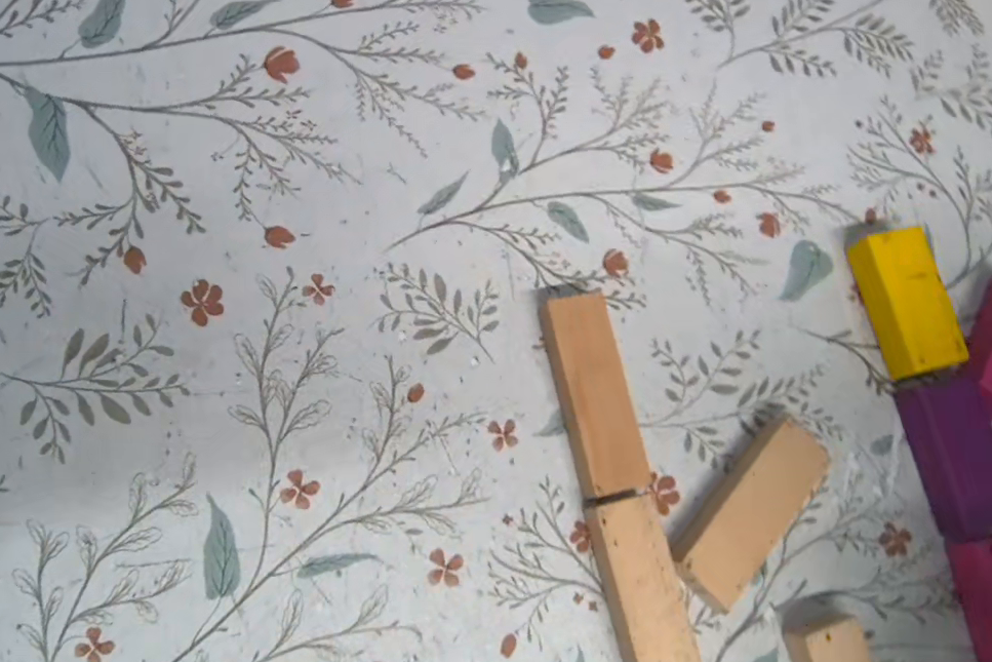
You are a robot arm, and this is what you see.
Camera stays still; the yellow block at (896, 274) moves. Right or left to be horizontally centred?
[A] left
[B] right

[A] left

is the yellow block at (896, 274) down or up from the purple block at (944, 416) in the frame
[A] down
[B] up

[B] up

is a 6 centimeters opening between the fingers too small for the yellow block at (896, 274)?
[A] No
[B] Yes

[A] No

